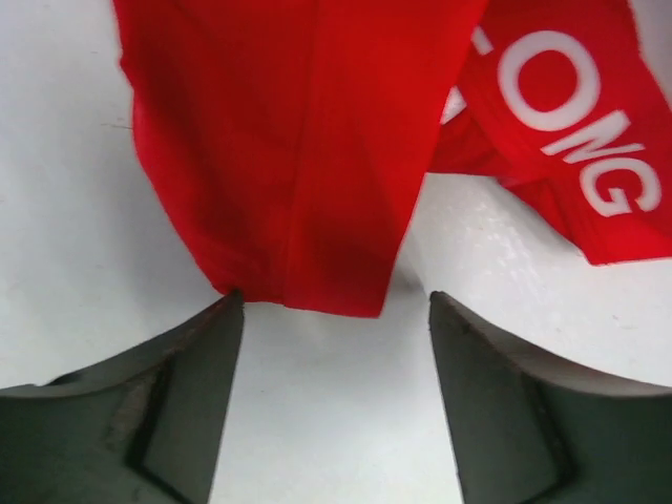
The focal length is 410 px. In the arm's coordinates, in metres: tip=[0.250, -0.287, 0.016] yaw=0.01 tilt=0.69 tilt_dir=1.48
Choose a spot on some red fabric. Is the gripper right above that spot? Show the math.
Red fabric: pixel (622, 109)
Spot straight below the gripper: (334, 304)
Offset right in the picture ≈ 0.066 m
Offset up in the picture ≈ 0.061 m
Picture right, in the arm's axes = (cos(yaw), sin(yaw)) = (cos(0.01), sin(0.01)) = (1.000, 0.010)
Picture up, in the arm's axes = (-sin(yaw), cos(yaw)) = (-0.010, 1.000)
Move = offset right × picture right + offset up × picture up = 0.066 × (1.000, 0.010) + 0.061 × (-0.010, 1.000) = (0.065, 0.062) m
New position = tip + move = (0.250, -0.287) + (0.065, 0.062) = (0.315, -0.225) m
Distance to move = √(0.065² + 0.062²) = 0.090 m
Lined up (within 0.02 m)? 0.090 ≥ 0.02, so no
